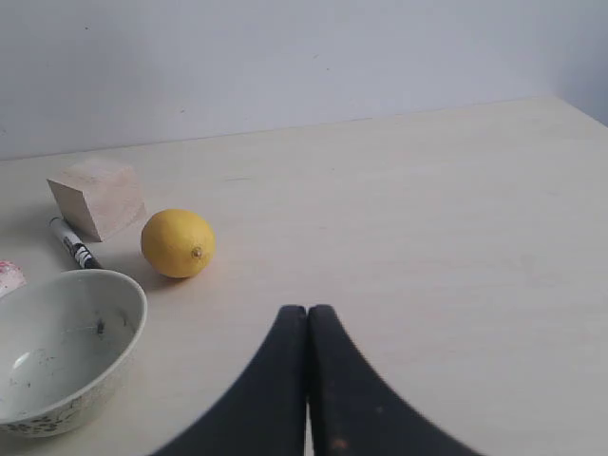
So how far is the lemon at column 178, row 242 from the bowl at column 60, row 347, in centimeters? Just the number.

11.4

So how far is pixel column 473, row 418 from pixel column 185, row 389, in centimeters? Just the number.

18.4

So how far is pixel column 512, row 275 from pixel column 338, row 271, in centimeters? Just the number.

14.0

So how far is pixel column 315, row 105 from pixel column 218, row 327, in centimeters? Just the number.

41.1

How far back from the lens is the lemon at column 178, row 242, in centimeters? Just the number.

38.9

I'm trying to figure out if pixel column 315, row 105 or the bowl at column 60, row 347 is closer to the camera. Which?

bowl at column 60, row 347

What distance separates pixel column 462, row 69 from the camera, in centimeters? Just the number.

67.1

